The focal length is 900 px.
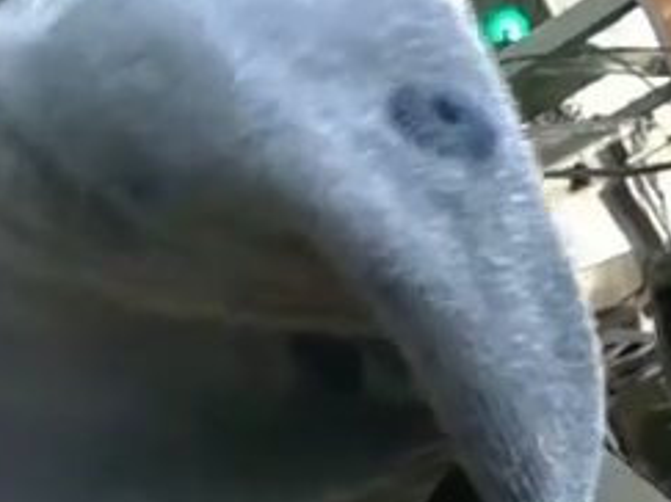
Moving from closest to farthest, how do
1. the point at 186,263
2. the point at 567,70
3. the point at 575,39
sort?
the point at 186,263
the point at 575,39
the point at 567,70

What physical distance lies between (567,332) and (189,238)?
3.8 cm

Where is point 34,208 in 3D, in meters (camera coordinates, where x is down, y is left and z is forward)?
(-0.004, 0.030, 0.096)

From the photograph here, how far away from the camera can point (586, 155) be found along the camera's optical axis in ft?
7.64

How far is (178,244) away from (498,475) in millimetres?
40

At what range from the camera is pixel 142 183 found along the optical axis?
88 millimetres

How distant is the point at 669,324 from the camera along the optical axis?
0.631 feet

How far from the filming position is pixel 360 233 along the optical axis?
7.6cm

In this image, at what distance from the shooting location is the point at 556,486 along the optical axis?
72mm

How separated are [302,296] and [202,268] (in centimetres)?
1.1

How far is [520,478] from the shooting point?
0.07 m

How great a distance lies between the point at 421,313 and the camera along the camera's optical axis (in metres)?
0.07

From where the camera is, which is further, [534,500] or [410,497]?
[410,497]

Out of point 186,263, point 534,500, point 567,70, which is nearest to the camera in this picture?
point 534,500

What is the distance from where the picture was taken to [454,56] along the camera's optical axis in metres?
0.08

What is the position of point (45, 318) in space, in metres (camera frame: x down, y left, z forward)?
(0.008, 0.032, 0.105)

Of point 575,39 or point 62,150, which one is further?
point 575,39

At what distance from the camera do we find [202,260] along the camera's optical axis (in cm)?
9.2

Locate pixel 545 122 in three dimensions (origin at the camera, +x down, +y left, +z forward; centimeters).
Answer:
(-32.3, -53.1, 223.4)

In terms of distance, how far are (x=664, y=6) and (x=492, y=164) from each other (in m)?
1.43

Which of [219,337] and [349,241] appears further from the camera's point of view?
[219,337]

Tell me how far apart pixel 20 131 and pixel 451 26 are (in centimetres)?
4.3
